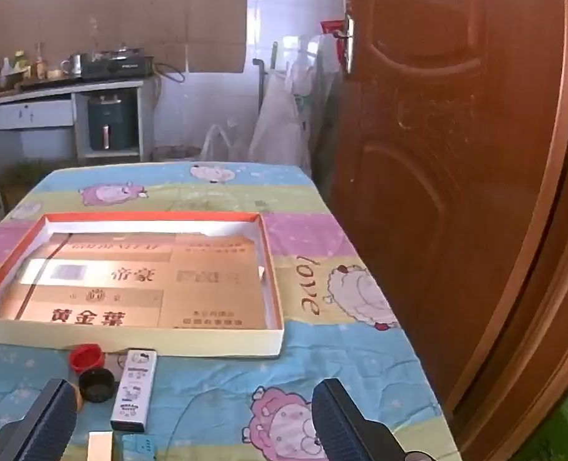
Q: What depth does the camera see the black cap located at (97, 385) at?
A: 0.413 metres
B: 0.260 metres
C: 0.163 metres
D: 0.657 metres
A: B
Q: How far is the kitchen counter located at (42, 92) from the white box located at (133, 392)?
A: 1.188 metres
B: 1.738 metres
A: B
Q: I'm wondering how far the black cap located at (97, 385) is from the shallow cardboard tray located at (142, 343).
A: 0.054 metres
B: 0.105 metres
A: A
